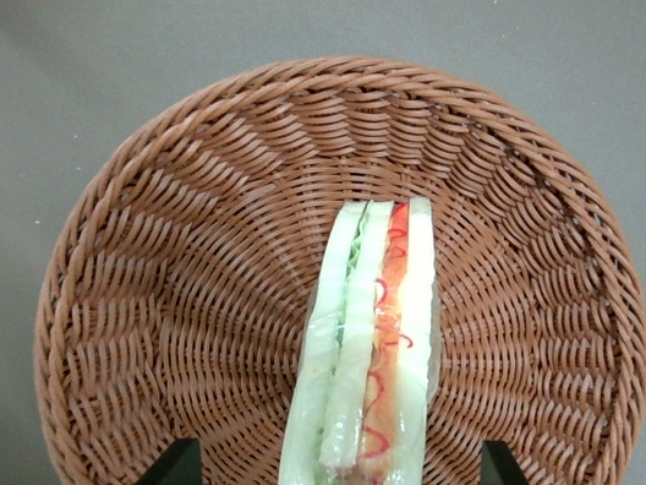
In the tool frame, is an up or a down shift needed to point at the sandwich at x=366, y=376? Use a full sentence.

Go up.

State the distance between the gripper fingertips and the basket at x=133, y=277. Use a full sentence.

The basket at x=133, y=277 sits 15cm from the gripper's fingertips.

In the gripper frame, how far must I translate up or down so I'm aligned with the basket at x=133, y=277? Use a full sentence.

Go 5cm up.

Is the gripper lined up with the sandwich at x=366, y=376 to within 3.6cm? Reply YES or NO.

YES

